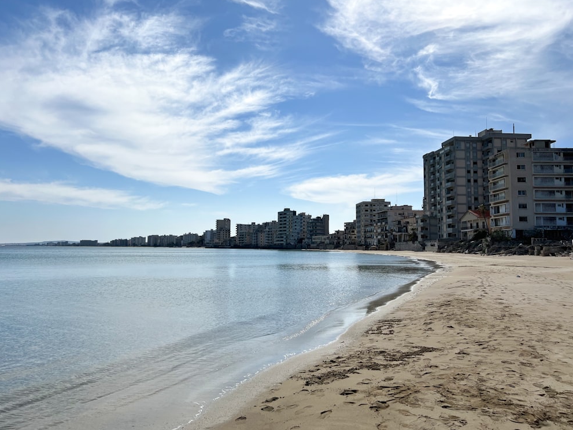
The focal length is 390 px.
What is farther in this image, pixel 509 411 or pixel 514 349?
pixel 514 349

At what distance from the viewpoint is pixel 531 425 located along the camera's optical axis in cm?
478

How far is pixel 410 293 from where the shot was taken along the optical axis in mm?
23771

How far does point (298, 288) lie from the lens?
105ft

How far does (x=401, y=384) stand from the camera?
22.1 ft

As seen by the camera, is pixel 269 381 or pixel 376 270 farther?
pixel 376 270

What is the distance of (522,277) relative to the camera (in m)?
27.7

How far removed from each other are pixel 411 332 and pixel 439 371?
4.53 metres

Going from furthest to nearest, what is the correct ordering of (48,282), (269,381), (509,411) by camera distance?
(48,282)
(269,381)
(509,411)

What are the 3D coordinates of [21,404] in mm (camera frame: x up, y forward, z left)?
(-3873, 7971, 5421)

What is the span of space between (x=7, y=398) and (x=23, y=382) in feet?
3.97

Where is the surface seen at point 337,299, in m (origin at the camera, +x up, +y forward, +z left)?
(-5.28, 24.29, -3.16)

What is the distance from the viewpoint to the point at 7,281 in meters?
41.9

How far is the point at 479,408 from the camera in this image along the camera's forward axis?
17.6ft

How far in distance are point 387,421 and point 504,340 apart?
19.0 ft

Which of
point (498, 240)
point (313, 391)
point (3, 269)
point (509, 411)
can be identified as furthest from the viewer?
point (498, 240)

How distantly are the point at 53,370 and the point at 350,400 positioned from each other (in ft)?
27.9

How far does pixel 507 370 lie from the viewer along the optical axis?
712 cm

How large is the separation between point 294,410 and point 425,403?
1.97 metres

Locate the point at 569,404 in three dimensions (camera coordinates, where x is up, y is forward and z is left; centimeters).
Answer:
(-259, 533, -386)

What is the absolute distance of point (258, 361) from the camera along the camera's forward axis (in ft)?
34.0

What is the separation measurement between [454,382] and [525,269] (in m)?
35.3

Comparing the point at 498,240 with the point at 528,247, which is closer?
the point at 528,247
